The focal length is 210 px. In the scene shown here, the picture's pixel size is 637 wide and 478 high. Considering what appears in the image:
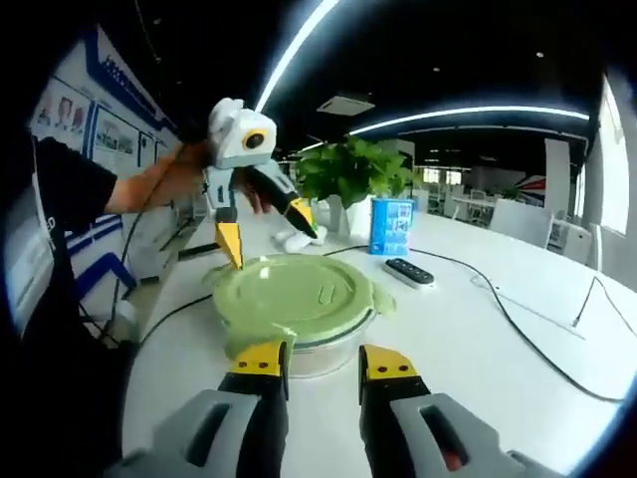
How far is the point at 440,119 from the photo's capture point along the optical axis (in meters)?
3.737

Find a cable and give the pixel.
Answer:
(516, 328)

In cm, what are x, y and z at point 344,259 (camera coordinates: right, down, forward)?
(3.8, 3.3, 48.2)

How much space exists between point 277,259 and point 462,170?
5.941 metres

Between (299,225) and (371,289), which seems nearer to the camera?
(371,289)

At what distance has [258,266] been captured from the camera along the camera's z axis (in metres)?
0.237

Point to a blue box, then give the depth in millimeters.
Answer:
(390, 225), 473 millimeters

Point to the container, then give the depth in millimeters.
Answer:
(299,345), 139 millimeters

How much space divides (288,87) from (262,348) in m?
4.172

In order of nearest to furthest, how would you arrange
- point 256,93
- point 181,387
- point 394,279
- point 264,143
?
point 181,387
point 264,143
point 394,279
point 256,93

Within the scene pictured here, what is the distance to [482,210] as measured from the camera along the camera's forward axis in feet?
11.589

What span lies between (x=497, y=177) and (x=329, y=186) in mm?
5493

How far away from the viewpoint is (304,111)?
4089 millimetres

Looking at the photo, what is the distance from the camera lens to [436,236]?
0.672m

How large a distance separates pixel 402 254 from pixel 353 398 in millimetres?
393

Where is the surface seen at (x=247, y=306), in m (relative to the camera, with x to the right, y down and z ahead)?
(-0.071, 0.054, 0.171)

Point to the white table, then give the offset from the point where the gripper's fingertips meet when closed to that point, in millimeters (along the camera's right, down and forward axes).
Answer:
[467, 338], offset (170, 66, 85)

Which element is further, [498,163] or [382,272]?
[498,163]

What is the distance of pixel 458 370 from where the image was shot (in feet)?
0.546

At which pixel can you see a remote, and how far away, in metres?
(407,272), 0.377 metres

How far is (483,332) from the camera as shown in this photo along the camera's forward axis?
0.215m

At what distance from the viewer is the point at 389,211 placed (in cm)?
46.3
